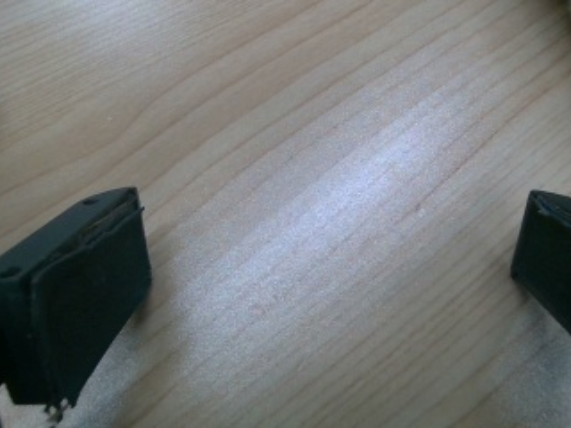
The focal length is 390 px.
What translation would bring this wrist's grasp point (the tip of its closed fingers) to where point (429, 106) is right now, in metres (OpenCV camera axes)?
(0.029, -0.035, 0.006)

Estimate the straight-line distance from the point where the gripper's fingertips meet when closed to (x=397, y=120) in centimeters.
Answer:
3.5

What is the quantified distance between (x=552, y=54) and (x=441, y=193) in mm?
69

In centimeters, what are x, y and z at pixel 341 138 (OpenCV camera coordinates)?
(1.7, -2.2, 11.3)

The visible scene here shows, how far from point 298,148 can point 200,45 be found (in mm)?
51

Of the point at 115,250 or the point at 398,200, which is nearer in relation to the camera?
the point at 115,250

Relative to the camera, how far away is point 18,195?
0.355 ft

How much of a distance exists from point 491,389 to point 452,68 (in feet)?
0.312

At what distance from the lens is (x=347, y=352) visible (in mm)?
90

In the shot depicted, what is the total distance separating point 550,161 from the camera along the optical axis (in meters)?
0.108

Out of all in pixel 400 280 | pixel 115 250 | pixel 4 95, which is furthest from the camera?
pixel 4 95

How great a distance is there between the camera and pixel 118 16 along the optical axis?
0.134 meters

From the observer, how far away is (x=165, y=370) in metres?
0.090

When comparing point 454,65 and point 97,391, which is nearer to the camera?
point 97,391

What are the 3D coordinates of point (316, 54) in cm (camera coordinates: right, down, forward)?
(1.0, -5.2, 12.6)

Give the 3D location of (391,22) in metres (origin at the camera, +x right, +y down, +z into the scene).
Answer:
(0.037, -0.066, 0.131)

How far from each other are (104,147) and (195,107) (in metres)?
0.028

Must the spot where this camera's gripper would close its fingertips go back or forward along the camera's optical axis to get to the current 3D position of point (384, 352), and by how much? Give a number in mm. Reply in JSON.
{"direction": "back", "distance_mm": 21}

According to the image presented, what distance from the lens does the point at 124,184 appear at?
0.109 m

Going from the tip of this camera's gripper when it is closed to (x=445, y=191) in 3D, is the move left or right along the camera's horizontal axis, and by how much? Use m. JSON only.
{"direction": "right", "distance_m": 0.029}

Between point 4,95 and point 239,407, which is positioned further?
point 4,95

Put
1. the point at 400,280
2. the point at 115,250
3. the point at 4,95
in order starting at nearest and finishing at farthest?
the point at 115,250 → the point at 400,280 → the point at 4,95

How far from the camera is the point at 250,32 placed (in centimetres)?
13.0

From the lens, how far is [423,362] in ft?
0.292

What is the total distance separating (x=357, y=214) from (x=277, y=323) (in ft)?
0.116

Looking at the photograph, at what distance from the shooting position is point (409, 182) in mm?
107

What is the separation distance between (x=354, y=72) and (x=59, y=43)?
0.096 metres
